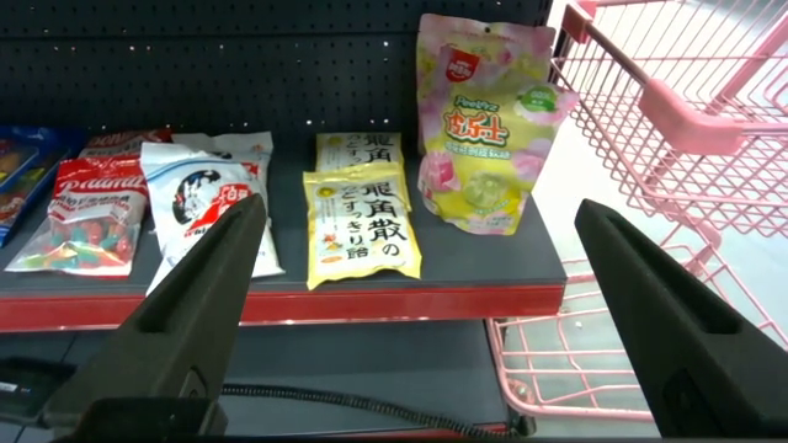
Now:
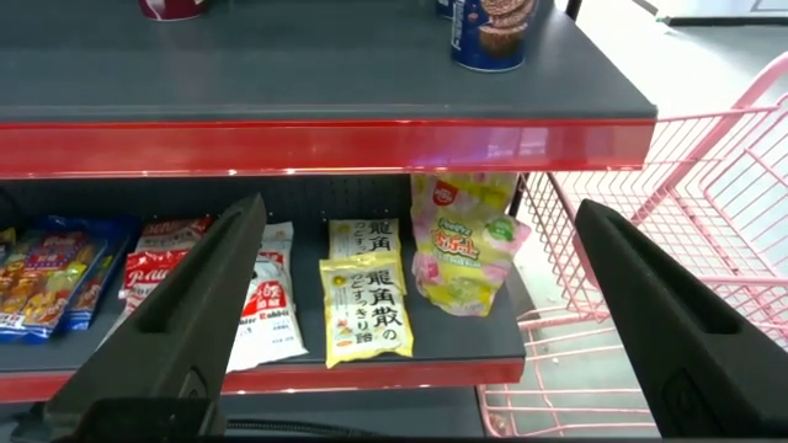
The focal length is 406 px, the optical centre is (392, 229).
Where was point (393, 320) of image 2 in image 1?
[395, 234]
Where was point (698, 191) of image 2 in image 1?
[764, 100]
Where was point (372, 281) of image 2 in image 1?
[368, 191]
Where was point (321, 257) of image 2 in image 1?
[306, 170]
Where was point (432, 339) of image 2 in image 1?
[446, 258]
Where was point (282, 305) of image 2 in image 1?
hidden
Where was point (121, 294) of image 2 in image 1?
[49, 208]
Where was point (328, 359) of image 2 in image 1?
[309, 279]
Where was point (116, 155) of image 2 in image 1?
out of view
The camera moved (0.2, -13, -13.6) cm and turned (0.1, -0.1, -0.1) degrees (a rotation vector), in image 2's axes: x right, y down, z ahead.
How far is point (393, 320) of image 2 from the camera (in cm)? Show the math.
Match in image 1: (395, 234)
Lens distortion: small
With the camera's turn undone = (395, 234) rotated by (-0.1, 0.1, 0.1) degrees = (396, 235)
Shift in y = 235 - 320 = -85 px
Pixels from centre = 235 - 229 = 6 px
Depth = (focal length * move down - pixels from centre * move ahead) / shift = (406 * (-13) - 6 * (-13.6)) / (-85) = (-5278 - (-81.6)) / (-85) = -5196.4 / (-85) = 61.1 cm
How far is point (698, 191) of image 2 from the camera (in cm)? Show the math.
Match in image 1: (764, 100)
Lens distortion: small
With the camera's turn undone = (764, 100) rotated by (-0.1, 0.1, 0.1) degrees = (765, 101)
Shift in y = 101 - 191 = -90 px
Pixels from centre = 101 - 229 = -128 px
Depth = (focal length * move down - pixels from centre * move ahead) / shift = (406 * (-13) - (-128) * (-13.6)) / (-90) = (-5278 - 1740.8) / (-90) = -7018.8 / (-90) = 78.0 cm
